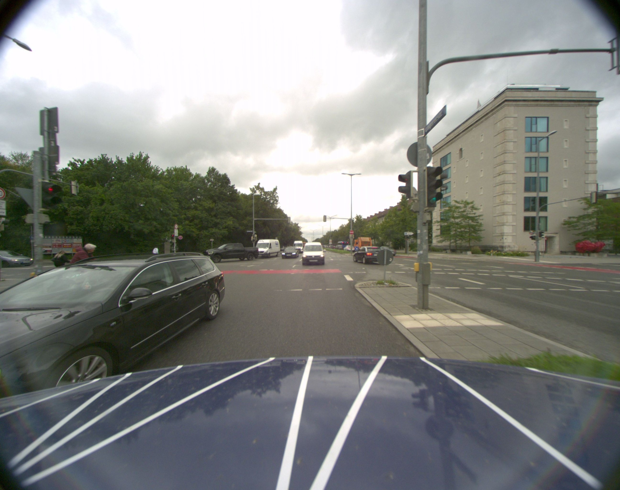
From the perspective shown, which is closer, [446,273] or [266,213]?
[446,273]

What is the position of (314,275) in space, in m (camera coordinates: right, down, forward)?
(0.16, 1.55, 11.88)

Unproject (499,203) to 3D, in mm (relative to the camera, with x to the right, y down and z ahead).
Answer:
(27628, -6399, 31986)

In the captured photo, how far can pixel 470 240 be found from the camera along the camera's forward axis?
1316 inches

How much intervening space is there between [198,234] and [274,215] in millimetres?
14205

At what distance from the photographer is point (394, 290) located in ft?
24.9

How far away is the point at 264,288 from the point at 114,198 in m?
29.6

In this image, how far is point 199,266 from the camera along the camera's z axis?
4791 millimetres

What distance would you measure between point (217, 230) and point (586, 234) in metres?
52.5

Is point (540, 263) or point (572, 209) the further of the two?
point (572, 209)

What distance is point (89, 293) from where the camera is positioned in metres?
3.65

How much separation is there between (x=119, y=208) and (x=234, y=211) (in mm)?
17488

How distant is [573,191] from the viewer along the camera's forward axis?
31070mm

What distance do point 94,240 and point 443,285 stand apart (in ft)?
126

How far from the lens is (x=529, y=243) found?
31.1 metres

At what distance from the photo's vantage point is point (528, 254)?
30354 mm

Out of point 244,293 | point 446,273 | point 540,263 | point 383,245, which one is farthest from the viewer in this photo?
point 383,245

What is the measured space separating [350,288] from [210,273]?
17.2ft

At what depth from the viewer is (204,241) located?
119 ft

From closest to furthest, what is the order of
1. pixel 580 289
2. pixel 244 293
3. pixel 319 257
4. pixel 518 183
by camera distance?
pixel 244 293, pixel 580 289, pixel 319 257, pixel 518 183

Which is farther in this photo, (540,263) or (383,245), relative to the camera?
(383,245)

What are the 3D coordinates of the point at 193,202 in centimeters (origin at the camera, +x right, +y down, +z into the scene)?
(-2108, -808, 3907)

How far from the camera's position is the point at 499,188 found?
105ft
